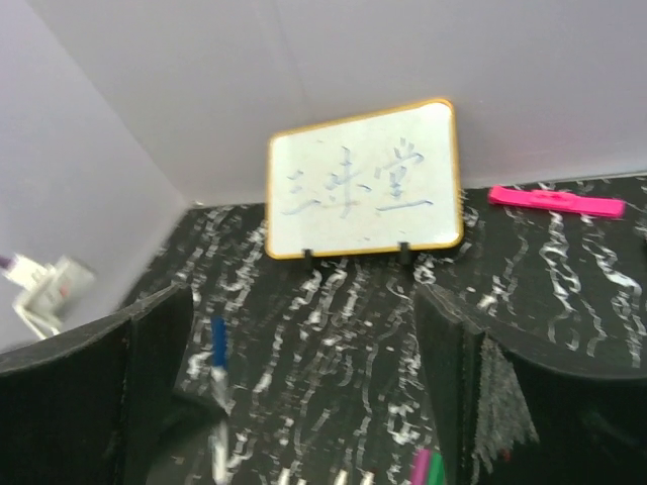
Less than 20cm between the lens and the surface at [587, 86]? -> nope
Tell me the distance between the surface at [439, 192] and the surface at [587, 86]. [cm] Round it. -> 21cm
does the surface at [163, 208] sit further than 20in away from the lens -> yep
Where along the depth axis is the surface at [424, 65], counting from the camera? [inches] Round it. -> I'd say 21in.
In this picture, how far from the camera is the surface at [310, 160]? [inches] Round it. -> Roughly 25in from the viewpoint.
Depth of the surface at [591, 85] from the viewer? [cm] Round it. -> It's roughly 48cm from the lens.
